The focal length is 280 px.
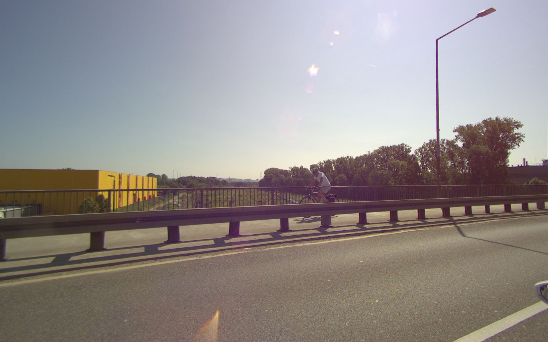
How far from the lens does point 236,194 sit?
9.26 m

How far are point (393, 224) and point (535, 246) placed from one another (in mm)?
2954

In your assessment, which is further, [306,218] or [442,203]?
[442,203]

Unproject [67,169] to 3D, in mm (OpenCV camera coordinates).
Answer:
(-58748, -879, 79206)

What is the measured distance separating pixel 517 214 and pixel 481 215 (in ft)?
6.24

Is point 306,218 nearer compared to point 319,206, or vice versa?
point 319,206

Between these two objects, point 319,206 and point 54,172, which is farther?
point 54,172

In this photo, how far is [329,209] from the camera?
7.36m

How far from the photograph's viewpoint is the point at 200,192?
8.76 metres

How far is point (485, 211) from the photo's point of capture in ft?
35.1

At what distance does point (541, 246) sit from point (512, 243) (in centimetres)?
47

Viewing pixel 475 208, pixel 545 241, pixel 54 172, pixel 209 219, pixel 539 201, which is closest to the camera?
pixel 209 219

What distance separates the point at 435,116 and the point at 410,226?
30.0 feet

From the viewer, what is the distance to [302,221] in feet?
26.8

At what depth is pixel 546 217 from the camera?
1014cm

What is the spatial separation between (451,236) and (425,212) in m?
3.87

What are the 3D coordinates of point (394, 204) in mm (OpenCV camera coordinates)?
(3582, 930, 8533)

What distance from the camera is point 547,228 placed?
7921 millimetres

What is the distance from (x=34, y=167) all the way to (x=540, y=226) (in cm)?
10135

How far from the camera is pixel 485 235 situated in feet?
22.5

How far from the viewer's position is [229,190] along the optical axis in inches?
365

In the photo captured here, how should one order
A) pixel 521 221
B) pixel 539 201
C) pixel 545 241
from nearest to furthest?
1. pixel 545 241
2. pixel 521 221
3. pixel 539 201

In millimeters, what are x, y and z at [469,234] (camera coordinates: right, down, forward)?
(4797, 1476, 6968)
